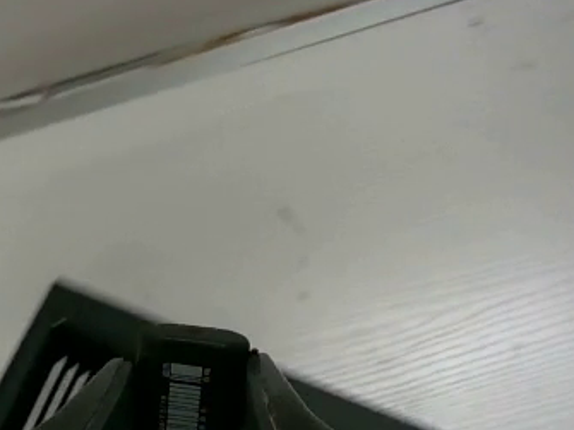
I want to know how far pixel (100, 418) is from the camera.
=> 0.099m
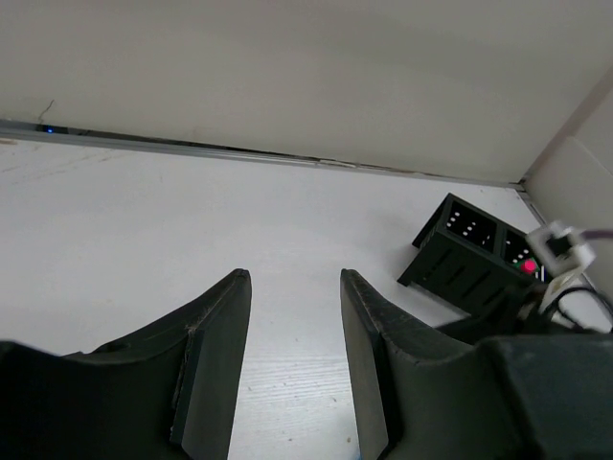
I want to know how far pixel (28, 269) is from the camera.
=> 0.459m
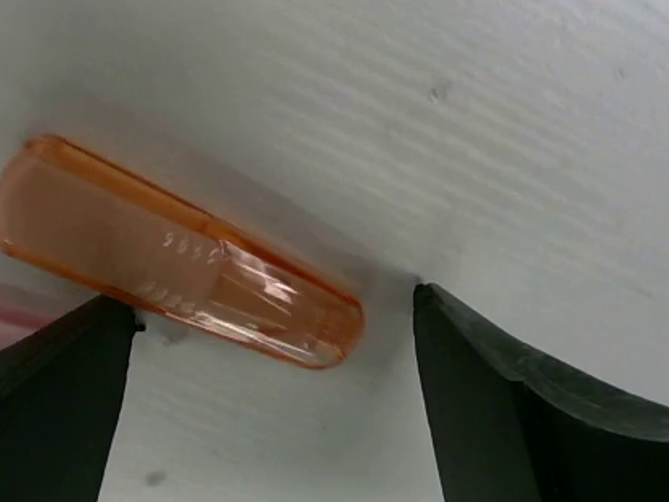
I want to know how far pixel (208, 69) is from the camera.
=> 0.129m
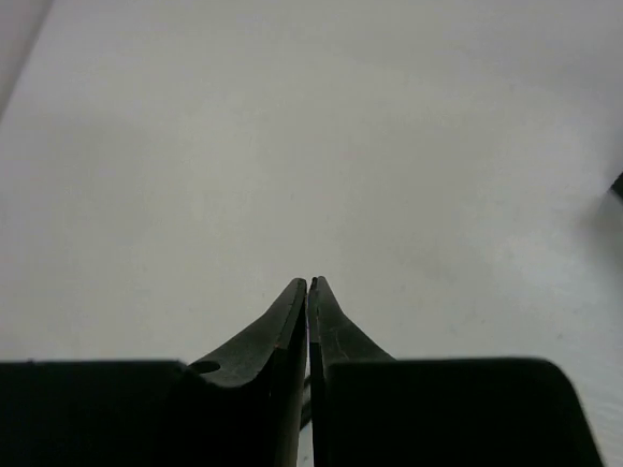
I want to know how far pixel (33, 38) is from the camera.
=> 0.570m
